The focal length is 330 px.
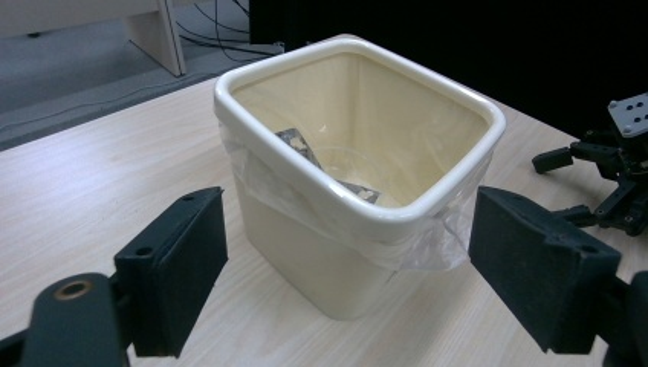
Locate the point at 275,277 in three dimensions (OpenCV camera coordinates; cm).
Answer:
(-4.2, 8.2, 28.9)

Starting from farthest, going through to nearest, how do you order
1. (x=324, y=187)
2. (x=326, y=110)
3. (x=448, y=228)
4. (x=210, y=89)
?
(x=210, y=89) → (x=326, y=110) → (x=448, y=228) → (x=324, y=187)

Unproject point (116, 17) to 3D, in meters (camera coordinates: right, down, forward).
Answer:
(-0.870, -0.698, 1.381)

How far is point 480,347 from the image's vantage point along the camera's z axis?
265 millimetres

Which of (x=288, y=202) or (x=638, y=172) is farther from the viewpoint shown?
(x=638, y=172)

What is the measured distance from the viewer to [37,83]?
156.4cm

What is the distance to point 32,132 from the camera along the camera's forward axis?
4.375 ft

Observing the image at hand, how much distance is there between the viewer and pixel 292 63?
0.257 m

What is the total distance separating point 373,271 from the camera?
20.3 centimetres

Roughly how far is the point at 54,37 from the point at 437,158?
2415 mm

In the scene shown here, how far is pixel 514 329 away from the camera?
0.278m

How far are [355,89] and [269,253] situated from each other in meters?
0.169

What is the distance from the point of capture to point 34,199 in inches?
12.62

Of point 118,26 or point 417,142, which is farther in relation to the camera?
point 118,26

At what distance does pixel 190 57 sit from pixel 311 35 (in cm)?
72.8

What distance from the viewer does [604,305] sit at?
6.3cm

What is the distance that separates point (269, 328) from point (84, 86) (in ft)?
5.986
